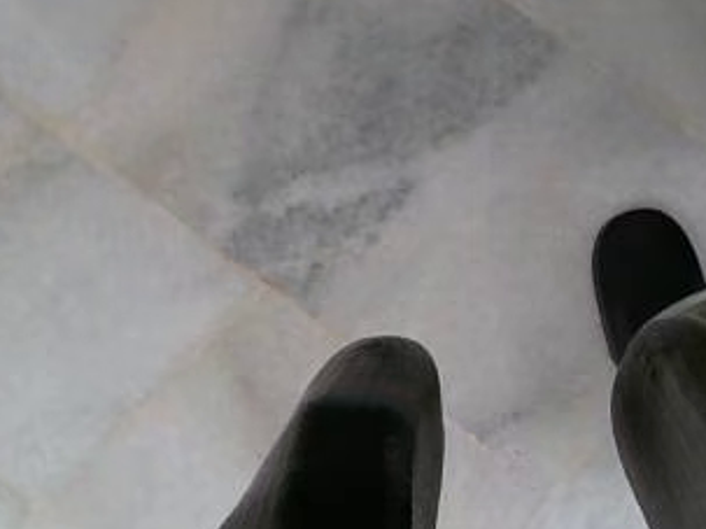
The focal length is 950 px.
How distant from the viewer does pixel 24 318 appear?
705 mm

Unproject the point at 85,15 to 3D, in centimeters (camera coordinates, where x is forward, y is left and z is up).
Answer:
(68.4, 18.3, 17.2)

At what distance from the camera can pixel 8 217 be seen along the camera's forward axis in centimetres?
70.3

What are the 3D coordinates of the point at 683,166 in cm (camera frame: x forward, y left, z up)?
(61.4, -22.1, 6.6)

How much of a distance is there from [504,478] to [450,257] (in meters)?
0.158

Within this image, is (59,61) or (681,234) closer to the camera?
(681,234)

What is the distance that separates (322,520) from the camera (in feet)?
0.208

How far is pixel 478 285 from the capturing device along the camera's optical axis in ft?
2.106

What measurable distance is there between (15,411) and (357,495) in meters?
0.695

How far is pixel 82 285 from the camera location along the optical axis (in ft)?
2.280

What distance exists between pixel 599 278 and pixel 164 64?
0.333m

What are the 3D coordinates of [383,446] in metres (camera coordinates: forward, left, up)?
(0.070, -0.002, -0.014)

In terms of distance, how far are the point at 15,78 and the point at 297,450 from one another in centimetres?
68.1

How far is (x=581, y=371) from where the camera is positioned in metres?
0.633

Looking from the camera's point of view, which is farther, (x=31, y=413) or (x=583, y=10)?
(x=31, y=413)

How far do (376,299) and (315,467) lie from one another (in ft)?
1.924

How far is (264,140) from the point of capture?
664 mm

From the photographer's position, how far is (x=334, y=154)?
656 mm

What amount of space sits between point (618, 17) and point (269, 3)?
9.29 inches

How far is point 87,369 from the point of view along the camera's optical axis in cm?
69.8
